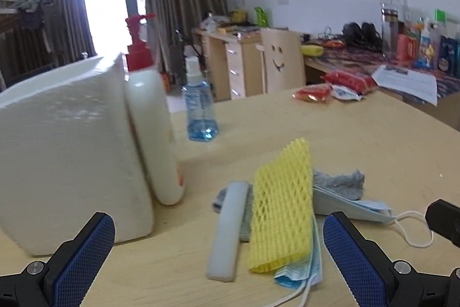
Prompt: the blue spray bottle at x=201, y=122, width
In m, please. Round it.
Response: approximately 0.04 m

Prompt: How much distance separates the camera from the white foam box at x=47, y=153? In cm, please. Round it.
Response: approximately 16 cm

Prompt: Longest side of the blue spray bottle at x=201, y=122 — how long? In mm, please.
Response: approximately 129 mm

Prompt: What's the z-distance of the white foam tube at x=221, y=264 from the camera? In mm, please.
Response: approximately 188 mm

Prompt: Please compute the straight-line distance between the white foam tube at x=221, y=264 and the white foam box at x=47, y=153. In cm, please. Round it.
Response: approximately 17 cm

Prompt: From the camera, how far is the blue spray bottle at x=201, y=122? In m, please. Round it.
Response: approximately 0.38 m

